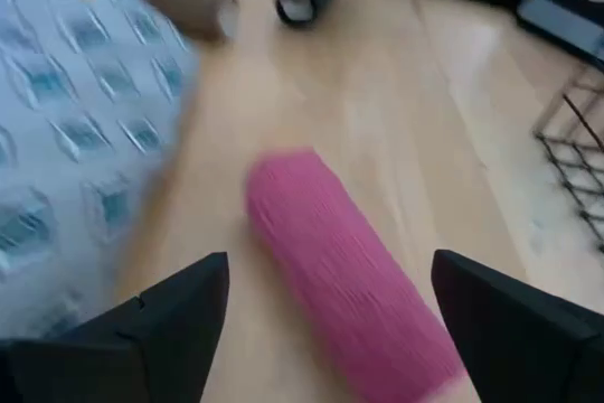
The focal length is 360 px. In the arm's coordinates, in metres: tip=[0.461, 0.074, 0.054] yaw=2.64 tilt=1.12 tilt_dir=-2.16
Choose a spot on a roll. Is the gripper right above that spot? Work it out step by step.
Roll: at (343, 269)
Going straight down, the gripper lands at: (313, 303)
Gap right in the picture: about 0.009 m
Gap up in the picture: about 0.008 m
Picture right, in the arm's axes = (cos(yaw), sin(yaw)) = (cos(2.64), sin(2.64)) = (-0.877, 0.481)
Picture up, in the arm's axes = (-sin(yaw), cos(yaw)) = (-0.481, -0.877)
Move = gap right * picture right + gap up * picture up = 0.009 * (-0.877, 0.481) + 0.008 * (-0.481, -0.877) = (-0.012, -0.003) m
Target = tip + move = (0.461, 0.074) + (-0.012, -0.003) = (0.449, 0.071) m
Length of the move = sqrt((-0.012)^2 + (-0.003)^2) = 0.012 m
Lined up (within 0.02 m)? 0.012 < 0.02, so yes
